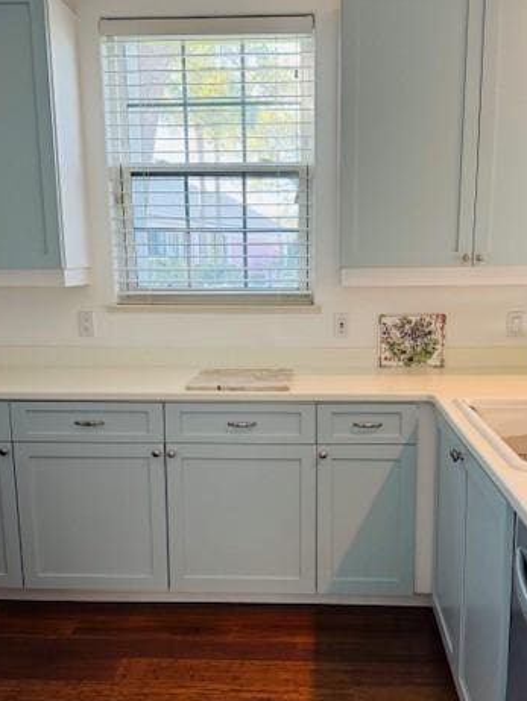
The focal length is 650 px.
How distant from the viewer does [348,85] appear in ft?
7.90

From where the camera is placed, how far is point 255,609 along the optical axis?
99.3 inches

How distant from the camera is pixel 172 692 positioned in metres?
2.05

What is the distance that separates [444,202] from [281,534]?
139 cm

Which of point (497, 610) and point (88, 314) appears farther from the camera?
point (88, 314)

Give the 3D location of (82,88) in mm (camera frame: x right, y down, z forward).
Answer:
(-752, -1092, 2836)

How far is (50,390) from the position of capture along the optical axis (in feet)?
8.11

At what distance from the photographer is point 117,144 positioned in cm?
289

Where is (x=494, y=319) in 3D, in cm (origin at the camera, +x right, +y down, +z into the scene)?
(100, -13, 279)

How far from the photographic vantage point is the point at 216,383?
8.34 ft

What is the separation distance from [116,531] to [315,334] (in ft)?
3.81

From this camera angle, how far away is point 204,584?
8.24 feet

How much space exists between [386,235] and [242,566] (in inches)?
54.5

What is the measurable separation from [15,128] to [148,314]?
881 mm

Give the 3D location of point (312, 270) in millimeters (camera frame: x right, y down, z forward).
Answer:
(213, -344, 2845)

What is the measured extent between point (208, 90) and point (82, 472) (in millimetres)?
1656

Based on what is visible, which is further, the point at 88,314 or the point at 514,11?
the point at 88,314

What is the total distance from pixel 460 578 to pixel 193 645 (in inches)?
40.1

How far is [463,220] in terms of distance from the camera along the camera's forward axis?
2.42 m

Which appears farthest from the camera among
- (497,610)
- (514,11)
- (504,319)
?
(504,319)

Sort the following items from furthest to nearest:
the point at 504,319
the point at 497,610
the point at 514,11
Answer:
the point at 504,319 > the point at 514,11 > the point at 497,610

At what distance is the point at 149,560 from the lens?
2.52 meters
